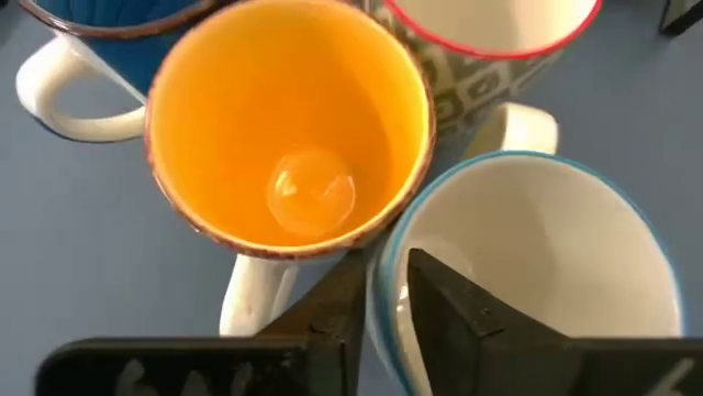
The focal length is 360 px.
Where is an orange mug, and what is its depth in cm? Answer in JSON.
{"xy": [289, 135], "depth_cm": 15.1}
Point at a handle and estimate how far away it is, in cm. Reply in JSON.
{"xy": [55, 66], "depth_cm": 12.7}
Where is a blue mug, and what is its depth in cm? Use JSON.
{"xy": [118, 34], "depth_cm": 10.9}
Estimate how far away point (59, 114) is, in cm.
14.0
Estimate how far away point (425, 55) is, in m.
0.118
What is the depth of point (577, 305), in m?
0.122
